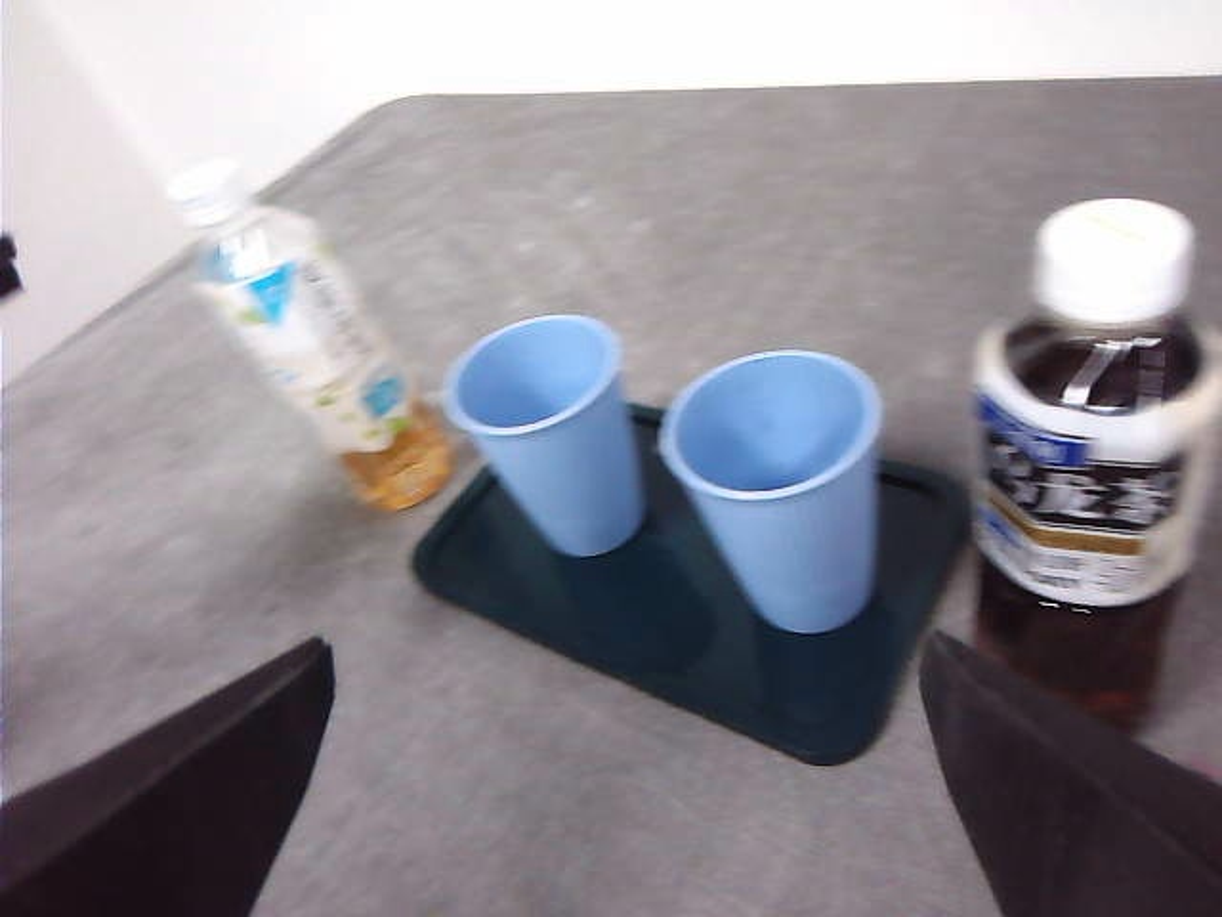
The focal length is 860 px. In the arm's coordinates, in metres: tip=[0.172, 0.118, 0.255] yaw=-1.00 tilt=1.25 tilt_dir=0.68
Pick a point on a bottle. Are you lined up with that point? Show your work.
Bottle: pixel (273, 281)
Where the gripper would land, going straight down: below the picture
Offset right in the picture ≈ -0.181 m
Offset up in the picture ≈ 0.275 m
Picture right, in the arm's axes = (cos(yaw), sin(yaw)) = (cos(-1.00), sin(-1.00)) = (0.540, -0.841)
Picture up, in the arm's axes = (-sin(yaw), cos(yaw)) = (0.841, 0.540)
Move = offset right · picture right + offset up · picture up = -0.181 · (0.540, -0.841) + 0.275 · (0.841, 0.540) = (0.134, 0.301) m
New position = tip + move = (0.172, 0.118) + (0.134, 0.301) = (0.306, 0.419) m
Length of the move = √(0.134² + 0.301²) = 0.329 m
Lined up (within 0.02 m)? 0.329 ≥ 0.02, so no
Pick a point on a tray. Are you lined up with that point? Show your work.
Tray: pixel (652, 612)
Where the gripper would land, going straight down: below the picture
Offset right in the picture ≈ -0.053 m
Offset up in the picture ≈ 0.185 m
Picture right, in the arm's axes = (cos(yaw), sin(yaw)) = (cos(-1.00), sin(-1.00)) = (0.540, -0.841)
Picture up, in the arm's axes = (-sin(yaw), cos(yaw)) = (0.841, 0.540)
Move = offset right · picture right + offset up · picture up = -0.053 · (0.540, -0.841) + 0.185 · (0.841, 0.540) = (0.127, 0.144) m
New position = tip + move = (0.172, 0.118) + (0.127, 0.144) = (0.299, 0.262) m
Length of the move = √(0.127² + 0.144²) = 0.192 m
Lined up (within 0.02 m)? 0.192 ≥ 0.02, so no
